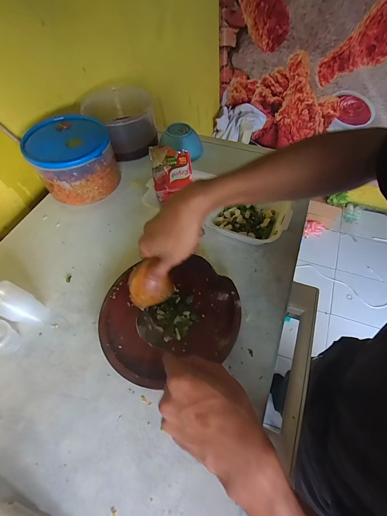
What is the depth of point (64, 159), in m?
0.461
